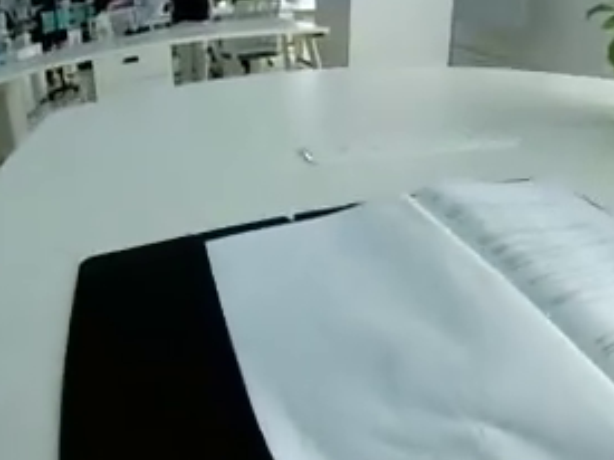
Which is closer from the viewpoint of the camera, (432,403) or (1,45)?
(432,403)

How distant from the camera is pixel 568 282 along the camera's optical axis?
296mm

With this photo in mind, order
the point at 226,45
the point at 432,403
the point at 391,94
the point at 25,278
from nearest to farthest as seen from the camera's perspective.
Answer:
the point at 432,403 → the point at 25,278 → the point at 391,94 → the point at 226,45

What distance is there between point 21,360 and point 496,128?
66.2 centimetres

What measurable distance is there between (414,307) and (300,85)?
2.372ft

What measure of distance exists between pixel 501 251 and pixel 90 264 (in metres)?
0.330

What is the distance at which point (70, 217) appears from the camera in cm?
44.9

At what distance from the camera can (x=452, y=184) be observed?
0.438 meters

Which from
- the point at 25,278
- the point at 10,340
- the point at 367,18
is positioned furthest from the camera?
the point at 367,18

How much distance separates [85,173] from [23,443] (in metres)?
0.415

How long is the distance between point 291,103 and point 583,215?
0.523 m

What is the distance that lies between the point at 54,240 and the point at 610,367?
46.5cm

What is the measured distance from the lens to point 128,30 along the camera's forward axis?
3224 millimetres

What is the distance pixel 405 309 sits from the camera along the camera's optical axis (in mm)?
288

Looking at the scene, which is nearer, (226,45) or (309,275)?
(309,275)

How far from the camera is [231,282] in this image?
33.2cm

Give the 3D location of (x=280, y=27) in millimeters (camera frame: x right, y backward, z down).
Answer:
(-179, -2500, -1145)

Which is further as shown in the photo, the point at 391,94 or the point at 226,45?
the point at 226,45

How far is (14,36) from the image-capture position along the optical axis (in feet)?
14.998

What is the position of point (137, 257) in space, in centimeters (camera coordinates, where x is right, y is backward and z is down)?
(-14.0, -37.0, 2.0)

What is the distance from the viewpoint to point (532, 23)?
2792mm

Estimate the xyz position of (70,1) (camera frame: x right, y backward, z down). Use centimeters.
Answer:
(-288.2, -462.1, -275.2)

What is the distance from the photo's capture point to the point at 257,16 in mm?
3915
